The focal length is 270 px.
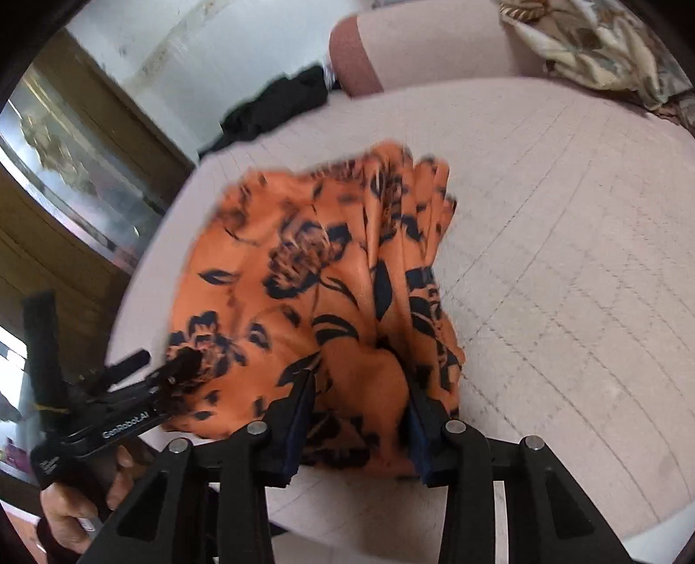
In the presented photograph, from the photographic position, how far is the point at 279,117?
0.492 meters

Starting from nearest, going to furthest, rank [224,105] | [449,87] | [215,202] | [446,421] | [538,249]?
[446,421] < [538,249] < [449,87] < [215,202] < [224,105]

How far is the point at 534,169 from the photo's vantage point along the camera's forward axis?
19.1cm

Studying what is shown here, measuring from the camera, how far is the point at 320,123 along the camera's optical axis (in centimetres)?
47.3

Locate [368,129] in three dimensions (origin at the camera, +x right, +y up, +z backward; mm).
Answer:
(31, 239, -370)

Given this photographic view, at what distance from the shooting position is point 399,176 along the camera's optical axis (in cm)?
16.1

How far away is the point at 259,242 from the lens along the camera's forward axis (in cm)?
19.4

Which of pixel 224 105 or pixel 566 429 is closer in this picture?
pixel 566 429

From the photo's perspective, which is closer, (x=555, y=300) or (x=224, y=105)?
(x=555, y=300)

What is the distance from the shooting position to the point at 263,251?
185mm

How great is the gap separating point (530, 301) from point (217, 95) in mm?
1150

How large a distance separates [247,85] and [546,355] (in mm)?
1088

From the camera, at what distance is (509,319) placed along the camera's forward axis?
0.463ft

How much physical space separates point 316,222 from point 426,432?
0.135 m

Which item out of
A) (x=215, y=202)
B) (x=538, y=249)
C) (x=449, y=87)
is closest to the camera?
(x=538, y=249)

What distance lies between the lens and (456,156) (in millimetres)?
244

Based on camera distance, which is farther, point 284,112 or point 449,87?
point 284,112

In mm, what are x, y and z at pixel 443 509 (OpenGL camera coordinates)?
(51, -121, -98)

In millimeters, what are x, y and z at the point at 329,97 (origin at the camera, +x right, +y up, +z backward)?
(-48, 480, -575)

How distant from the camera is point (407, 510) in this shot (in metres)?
0.105

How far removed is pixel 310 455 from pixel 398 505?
0.062 meters

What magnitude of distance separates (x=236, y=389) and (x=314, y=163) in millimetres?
325

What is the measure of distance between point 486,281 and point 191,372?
0.203 metres
